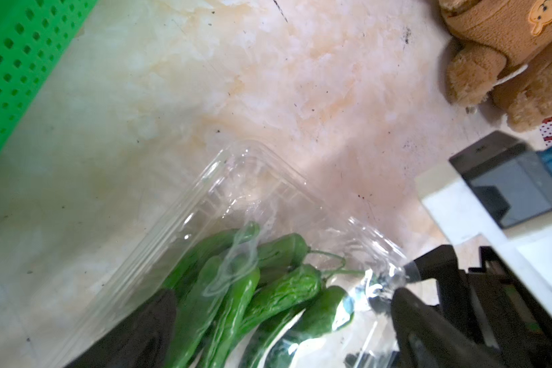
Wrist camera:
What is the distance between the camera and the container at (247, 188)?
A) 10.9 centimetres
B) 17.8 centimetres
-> B
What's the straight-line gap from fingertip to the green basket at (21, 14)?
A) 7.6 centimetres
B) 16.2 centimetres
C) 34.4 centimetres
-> B
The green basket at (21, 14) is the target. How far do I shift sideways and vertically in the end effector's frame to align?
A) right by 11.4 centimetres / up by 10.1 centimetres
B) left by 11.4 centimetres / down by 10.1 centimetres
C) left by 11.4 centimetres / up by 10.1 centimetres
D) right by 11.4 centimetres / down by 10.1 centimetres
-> C
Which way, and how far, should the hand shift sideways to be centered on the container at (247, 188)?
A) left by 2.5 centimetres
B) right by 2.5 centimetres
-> A
